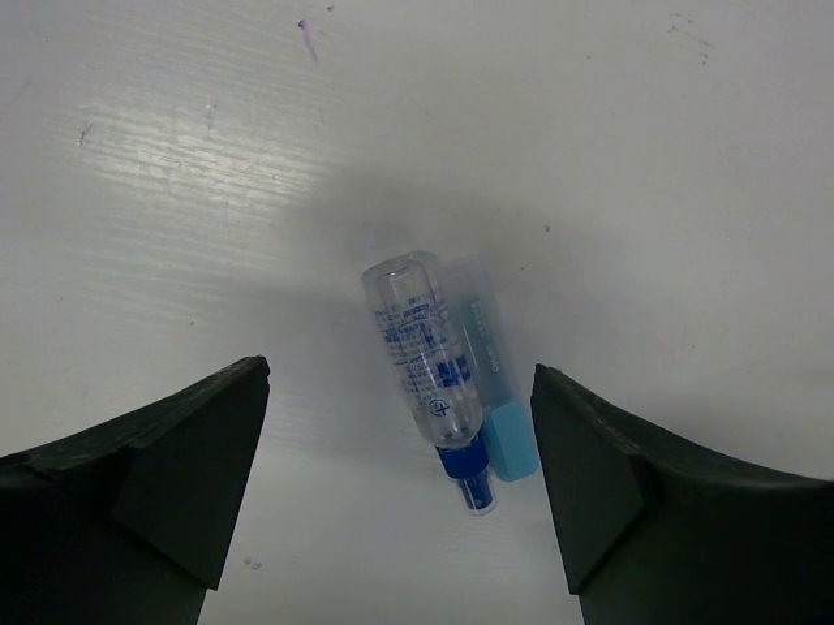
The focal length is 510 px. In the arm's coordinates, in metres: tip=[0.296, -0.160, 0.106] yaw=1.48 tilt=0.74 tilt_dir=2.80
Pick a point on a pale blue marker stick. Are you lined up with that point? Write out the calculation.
Pale blue marker stick: pixel (491, 376)
Going straight down, the gripper lands at: (361, 319)
Offset right in the picture: about 0.061 m
Offset up in the picture: about -0.028 m
Picture right, in the arm's axes = (cos(yaw), sin(yaw)) = (cos(1.48), sin(1.48)) = (0.091, 0.996)
Picture up, in the arm's axes = (-sin(yaw), cos(yaw)) = (-0.996, 0.091)
Move = offset right * picture right + offset up * picture up = 0.061 * (0.091, 0.996) + (-0.028) * (-0.996, 0.091) = (0.033, 0.058) m
Goal = tip + move = (0.296, -0.160) + (0.033, 0.058) = (0.329, -0.102) m
Length of the move = sqrt(0.033^2 + 0.058^2) = 0.067 m
Lined up (within 0.02 m)? 0.067 >= 0.02, so no
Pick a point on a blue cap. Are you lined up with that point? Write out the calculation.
Blue cap: pixel (464, 460)
Going straight down, the gripper lands at: (361, 319)
Offset right in the picture: about 0.045 m
Offset up in the picture: about -0.064 m
Picture right, in the arm's axes = (cos(yaw), sin(yaw)) = (cos(1.48), sin(1.48)) = (0.091, 0.996)
Picture up, in the arm's axes = (-sin(yaw), cos(yaw)) = (-0.996, 0.091)
Move = offset right * picture right + offset up * picture up = 0.045 * (0.091, 0.996) + (-0.064) * (-0.996, 0.091) = (0.068, 0.039) m
Goal = tip + move = (0.296, -0.160) + (0.068, 0.039) = (0.364, -0.121) m
Length of the move = sqrt(0.068^2 + 0.039^2) = 0.078 m
Lined up (within 0.02 m)? 0.078 >= 0.02, so no
